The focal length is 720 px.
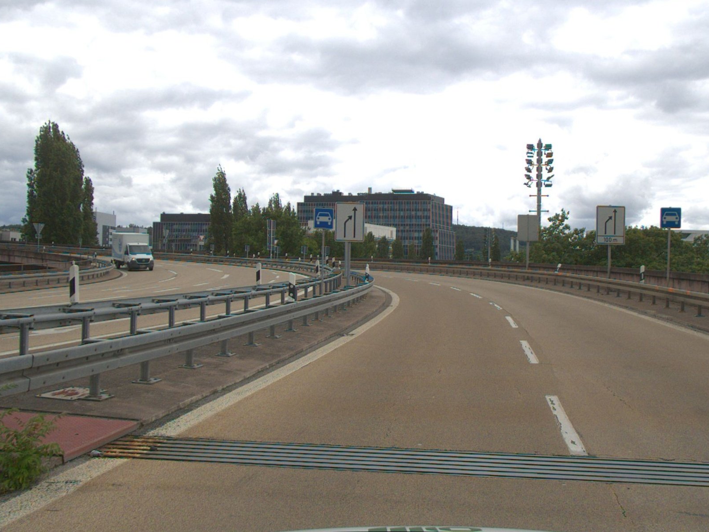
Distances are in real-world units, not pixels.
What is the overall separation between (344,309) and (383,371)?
37.0 ft

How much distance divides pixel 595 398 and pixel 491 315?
1263cm

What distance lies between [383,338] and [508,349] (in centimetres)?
295

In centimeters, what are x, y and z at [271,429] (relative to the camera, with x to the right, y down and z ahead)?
(-80, 151, 699)

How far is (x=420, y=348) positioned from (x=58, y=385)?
8148 mm

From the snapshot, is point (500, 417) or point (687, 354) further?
point (687, 354)

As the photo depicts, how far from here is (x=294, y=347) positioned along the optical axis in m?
13.2

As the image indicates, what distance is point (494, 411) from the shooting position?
25.8 ft

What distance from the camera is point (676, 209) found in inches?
850

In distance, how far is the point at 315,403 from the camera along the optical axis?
27.1 feet

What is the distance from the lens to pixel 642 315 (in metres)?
20.3

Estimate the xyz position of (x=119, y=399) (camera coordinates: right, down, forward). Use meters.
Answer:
(-2.57, 1.39, 7.98)

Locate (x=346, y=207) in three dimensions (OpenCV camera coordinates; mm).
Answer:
(-354, -2378, 30724)

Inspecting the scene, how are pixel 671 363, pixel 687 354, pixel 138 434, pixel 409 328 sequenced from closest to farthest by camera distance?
pixel 138 434 → pixel 671 363 → pixel 687 354 → pixel 409 328

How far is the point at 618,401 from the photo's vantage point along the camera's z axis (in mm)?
8466

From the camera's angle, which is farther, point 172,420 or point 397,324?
point 397,324

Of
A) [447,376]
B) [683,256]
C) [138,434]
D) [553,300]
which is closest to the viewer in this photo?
[138,434]

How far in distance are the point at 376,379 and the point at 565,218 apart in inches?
2310

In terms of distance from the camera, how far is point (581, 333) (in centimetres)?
1614

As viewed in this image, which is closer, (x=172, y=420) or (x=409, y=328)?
(x=172, y=420)

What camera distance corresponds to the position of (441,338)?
602 inches

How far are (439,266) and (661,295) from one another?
3861cm

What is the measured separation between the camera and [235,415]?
7.61 meters
